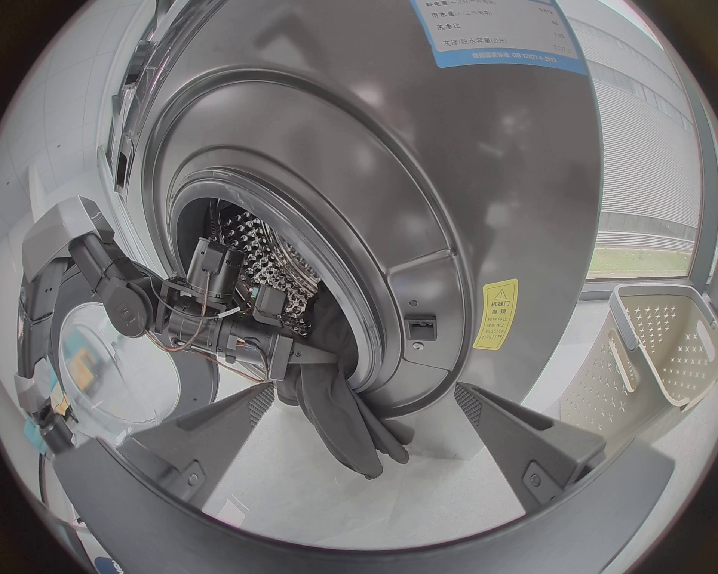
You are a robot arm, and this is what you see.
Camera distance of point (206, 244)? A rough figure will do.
17 cm
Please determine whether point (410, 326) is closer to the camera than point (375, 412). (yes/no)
yes
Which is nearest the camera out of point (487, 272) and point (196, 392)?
point (487, 272)
